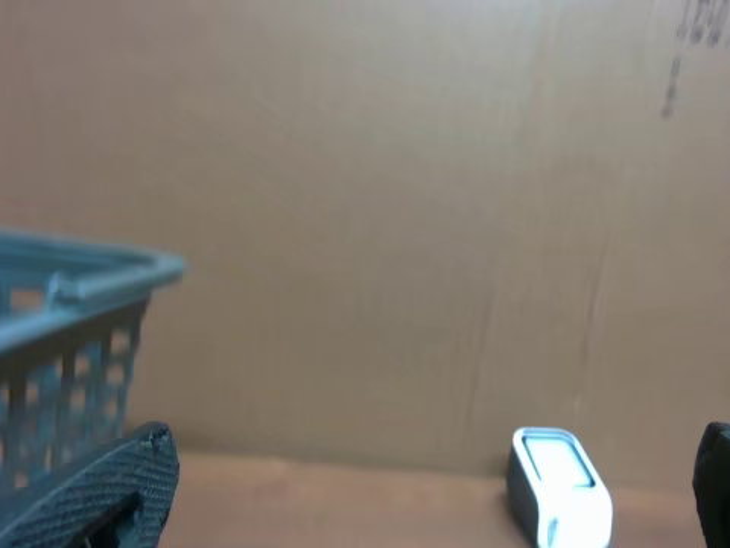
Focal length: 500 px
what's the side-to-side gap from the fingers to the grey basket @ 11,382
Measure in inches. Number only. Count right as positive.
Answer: -6.5
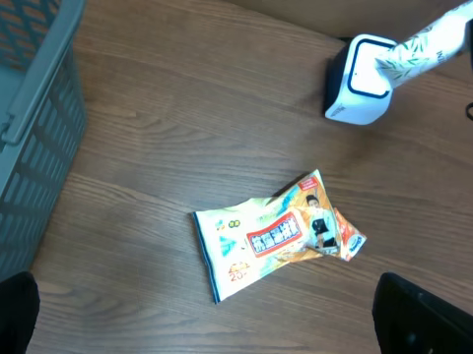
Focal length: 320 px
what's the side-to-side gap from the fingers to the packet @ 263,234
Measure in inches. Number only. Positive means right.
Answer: +3.7
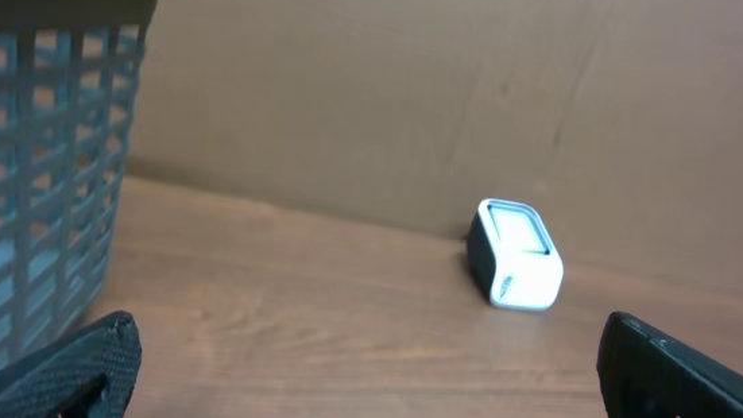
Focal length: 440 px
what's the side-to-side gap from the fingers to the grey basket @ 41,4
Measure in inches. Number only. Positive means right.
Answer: -5.0
